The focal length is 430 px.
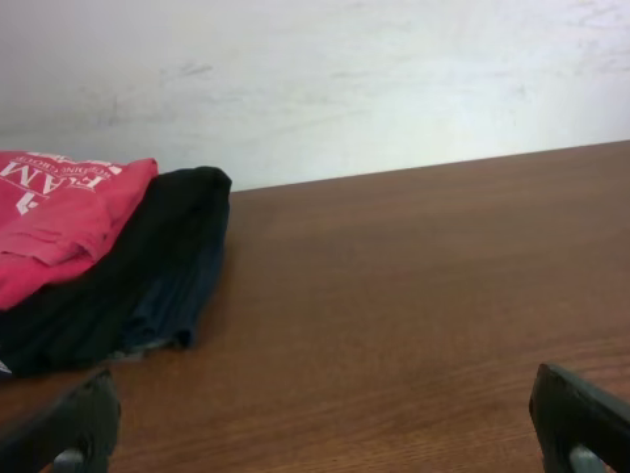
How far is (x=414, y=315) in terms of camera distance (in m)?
0.360

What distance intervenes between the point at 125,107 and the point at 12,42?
0.133 meters

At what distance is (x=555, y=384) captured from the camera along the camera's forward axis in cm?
8.4

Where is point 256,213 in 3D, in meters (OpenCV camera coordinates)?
(-0.075, -0.029, 0.553)

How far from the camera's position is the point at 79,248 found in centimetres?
33.9

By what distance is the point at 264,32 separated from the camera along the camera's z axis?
0.528 meters

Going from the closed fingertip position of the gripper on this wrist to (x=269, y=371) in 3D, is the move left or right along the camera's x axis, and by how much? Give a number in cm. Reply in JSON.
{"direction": "left", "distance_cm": 3.6}

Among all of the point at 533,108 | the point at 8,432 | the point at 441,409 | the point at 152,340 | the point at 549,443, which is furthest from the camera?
the point at 533,108

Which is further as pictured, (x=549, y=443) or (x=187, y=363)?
(x=187, y=363)

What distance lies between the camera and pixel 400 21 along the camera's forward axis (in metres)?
0.542

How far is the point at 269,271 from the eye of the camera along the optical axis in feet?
1.429

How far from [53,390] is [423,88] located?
0.542 metres

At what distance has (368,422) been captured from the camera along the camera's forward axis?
10.84 inches

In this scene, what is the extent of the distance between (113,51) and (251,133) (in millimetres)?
189

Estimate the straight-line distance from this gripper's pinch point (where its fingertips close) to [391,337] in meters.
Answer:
0.257

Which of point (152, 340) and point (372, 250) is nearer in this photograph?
point (152, 340)

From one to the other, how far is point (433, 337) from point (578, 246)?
0.680 ft

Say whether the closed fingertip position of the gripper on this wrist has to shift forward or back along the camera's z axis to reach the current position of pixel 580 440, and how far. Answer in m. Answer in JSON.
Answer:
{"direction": "back", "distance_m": 0.018}

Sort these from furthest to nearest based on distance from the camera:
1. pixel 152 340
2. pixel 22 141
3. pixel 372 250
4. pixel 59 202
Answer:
1. pixel 22 141
2. pixel 372 250
3. pixel 59 202
4. pixel 152 340

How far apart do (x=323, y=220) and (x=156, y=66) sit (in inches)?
11.09

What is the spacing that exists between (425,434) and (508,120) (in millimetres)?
518

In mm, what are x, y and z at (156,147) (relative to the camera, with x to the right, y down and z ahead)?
(-213, -120, 582)

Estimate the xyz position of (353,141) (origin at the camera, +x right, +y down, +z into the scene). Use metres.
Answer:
(0.056, -0.137, 0.613)

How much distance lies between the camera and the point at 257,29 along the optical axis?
52.6cm

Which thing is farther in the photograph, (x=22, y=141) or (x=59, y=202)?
(x=22, y=141)

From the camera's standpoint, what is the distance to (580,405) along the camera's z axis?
76mm

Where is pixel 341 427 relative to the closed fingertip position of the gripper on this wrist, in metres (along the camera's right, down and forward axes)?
(0.015, 0.090, 0.179)
